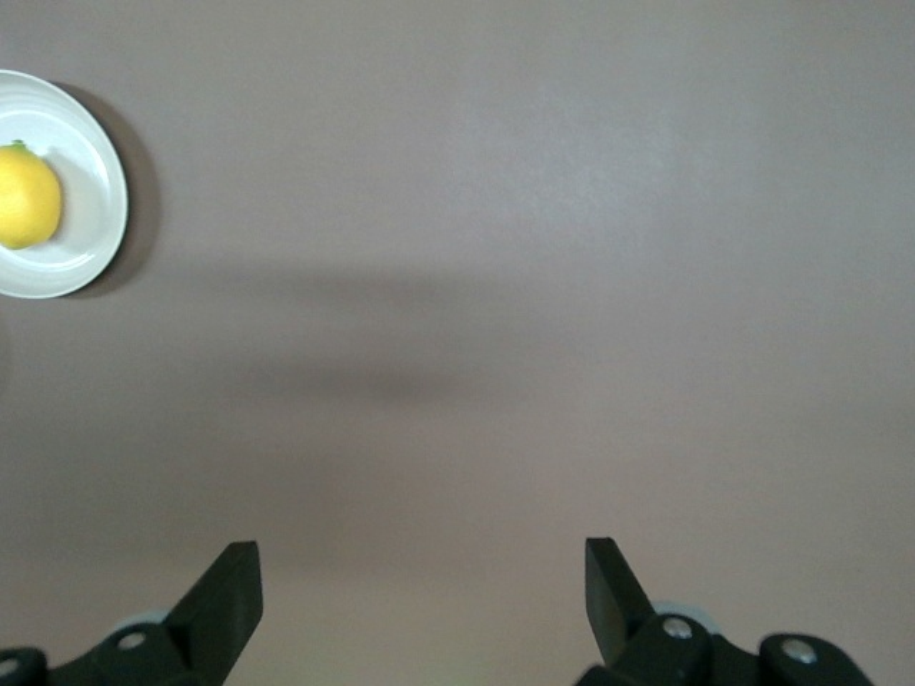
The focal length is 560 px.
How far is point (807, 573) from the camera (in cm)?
57.4
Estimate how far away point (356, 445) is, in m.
0.56
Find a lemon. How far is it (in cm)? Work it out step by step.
Location: (25, 197)
Edges: (32, 152), (32, 245)
Size in the image = 245 - 152 = 93 px
Physical size ~ 8.0 cm
Distance from the camera = focal length * physical size / size in the image = 560 * 8.0 / 93 = 48.2 cm
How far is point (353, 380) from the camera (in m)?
0.55
